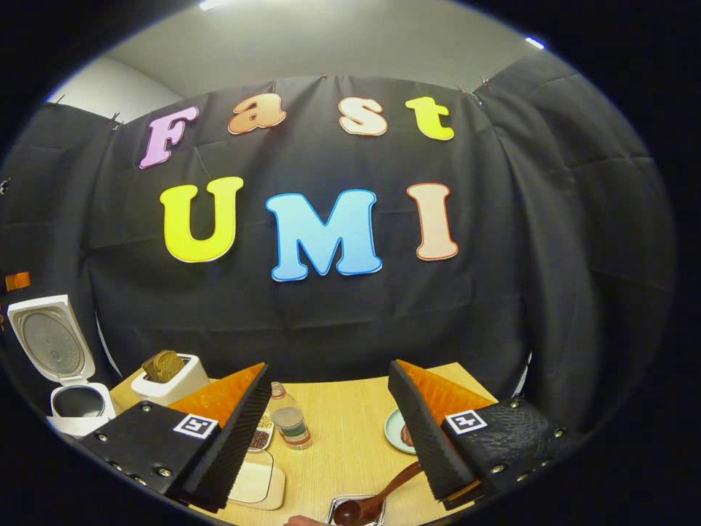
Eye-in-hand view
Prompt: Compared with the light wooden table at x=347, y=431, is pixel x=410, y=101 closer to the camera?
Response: No

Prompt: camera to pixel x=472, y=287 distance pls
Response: 73.9 cm

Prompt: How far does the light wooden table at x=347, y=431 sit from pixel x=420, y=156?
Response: 96.2 cm

